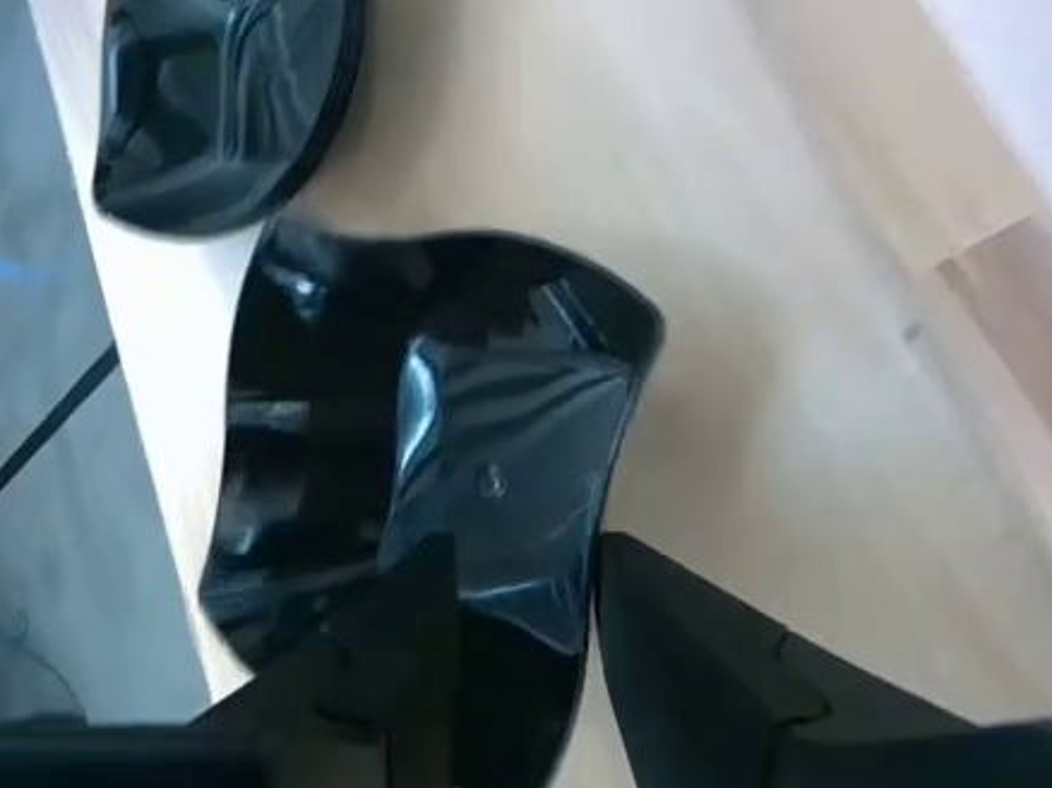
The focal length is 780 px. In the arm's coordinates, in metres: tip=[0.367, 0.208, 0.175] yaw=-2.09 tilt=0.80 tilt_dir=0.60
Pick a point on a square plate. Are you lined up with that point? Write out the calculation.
Square plate: pixel (479, 455)
Where the gripper would land if lowered vertically: (530, 573)
Offset right in the picture ≈ -0.004 m
Offset up in the picture ≈ 0.017 m
Picture right, in the arm's axes = (cos(yaw), sin(yaw)) = (cos(-2.09), sin(-2.09)) = (-0.496, -0.868)
Picture up, in the arm's axes = (-sin(yaw), cos(yaw)) = (0.868, -0.496)
Move = offset right · picture right + offset up · picture up = -0.004 · (-0.496, -0.868) + 0.017 · (0.868, -0.496) = (0.017, -0.005) m
Goal = tip + move = (0.367, 0.208) + (0.017, -0.005) = (0.384, 0.203) m
Length of the move = √(0.017² + (-0.005)²) = 0.018 m
Lined up (within 0.02 m)? 0.018 < 0.02, so yes
